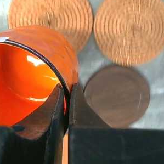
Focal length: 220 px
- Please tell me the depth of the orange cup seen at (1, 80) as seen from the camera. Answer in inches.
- That's 7.7 inches.
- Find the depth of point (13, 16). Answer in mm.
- 263 millimeters from the camera.
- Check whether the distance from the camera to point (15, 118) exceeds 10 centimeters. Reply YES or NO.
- YES
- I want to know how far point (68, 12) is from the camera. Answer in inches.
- 10.4 inches.
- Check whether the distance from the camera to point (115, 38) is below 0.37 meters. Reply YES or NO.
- YES
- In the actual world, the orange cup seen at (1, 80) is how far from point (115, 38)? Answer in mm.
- Estimated: 150 millimeters.
